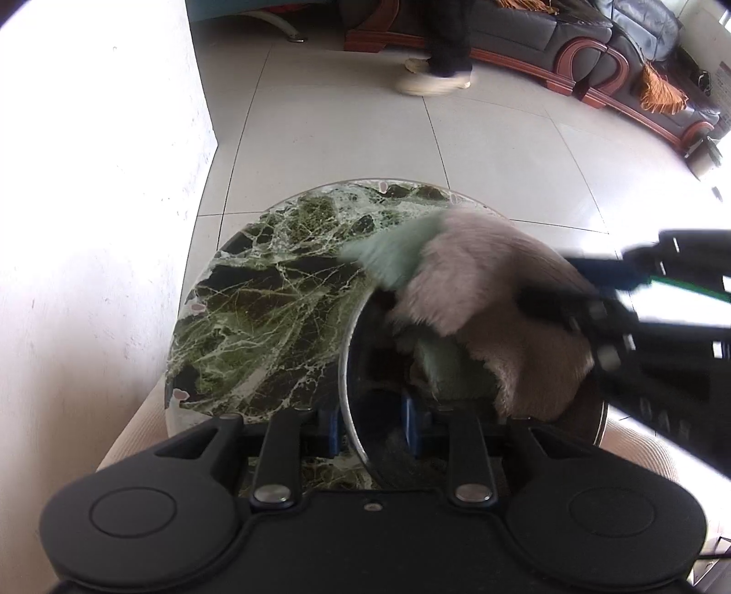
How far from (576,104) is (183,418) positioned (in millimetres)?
1895

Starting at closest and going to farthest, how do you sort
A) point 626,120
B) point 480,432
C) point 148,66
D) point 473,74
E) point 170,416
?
1. point 480,432
2. point 170,416
3. point 148,66
4. point 473,74
5. point 626,120

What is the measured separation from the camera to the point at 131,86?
0.347 metres

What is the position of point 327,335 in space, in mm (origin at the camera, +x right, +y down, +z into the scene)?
(-26, 13, 186)

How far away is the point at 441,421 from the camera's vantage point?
0.305 feet

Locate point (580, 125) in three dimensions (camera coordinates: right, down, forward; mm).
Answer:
(941, -851, 1161)

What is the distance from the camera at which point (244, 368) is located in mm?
173

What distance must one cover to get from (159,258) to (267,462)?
64.7cm

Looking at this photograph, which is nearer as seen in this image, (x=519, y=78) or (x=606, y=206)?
(x=606, y=206)

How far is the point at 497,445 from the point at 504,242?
85 millimetres

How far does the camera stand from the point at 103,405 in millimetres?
353

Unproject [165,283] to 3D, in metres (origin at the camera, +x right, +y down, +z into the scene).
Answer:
(-0.427, -0.059, 0.598)

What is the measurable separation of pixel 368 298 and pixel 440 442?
6.3 centimetres

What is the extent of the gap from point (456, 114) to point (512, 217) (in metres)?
0.456

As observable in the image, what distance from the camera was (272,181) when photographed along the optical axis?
820mm

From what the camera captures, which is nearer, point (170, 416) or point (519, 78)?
point (170, 416)

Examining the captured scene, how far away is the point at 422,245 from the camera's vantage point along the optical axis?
13.4 cm

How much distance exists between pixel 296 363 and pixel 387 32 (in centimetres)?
146.1

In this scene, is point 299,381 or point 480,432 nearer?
point 480,432

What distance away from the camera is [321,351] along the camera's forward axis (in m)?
0.182

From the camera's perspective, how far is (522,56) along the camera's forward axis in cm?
109.0

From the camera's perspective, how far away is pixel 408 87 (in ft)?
3.379

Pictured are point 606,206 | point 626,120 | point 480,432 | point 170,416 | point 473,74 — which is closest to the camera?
point 480,432
